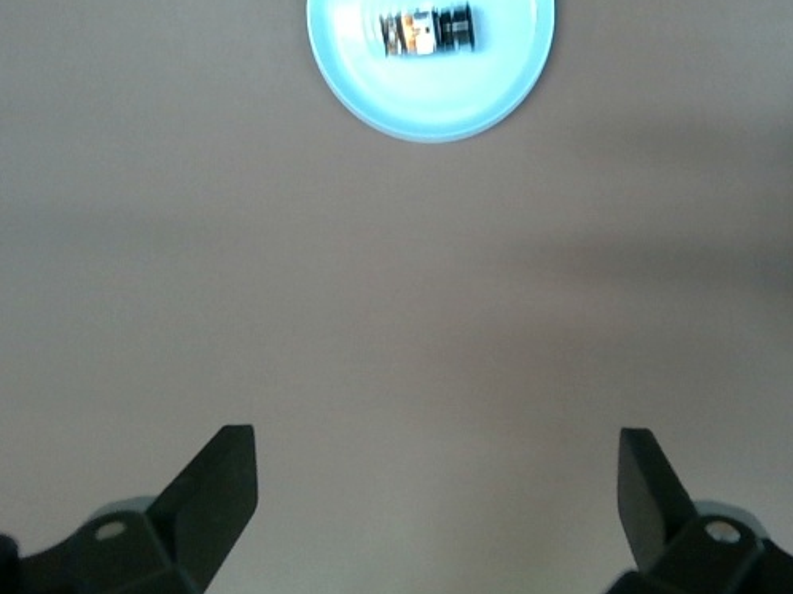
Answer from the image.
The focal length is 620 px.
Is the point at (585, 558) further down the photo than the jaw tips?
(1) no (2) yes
(2)
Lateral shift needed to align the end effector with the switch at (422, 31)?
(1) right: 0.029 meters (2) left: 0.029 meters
(2)
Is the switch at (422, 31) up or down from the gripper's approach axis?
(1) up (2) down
(1)
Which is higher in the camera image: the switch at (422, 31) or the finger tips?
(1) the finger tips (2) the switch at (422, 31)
(2)
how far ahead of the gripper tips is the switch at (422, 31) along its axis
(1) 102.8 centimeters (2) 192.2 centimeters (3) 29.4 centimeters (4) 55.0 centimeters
(3)
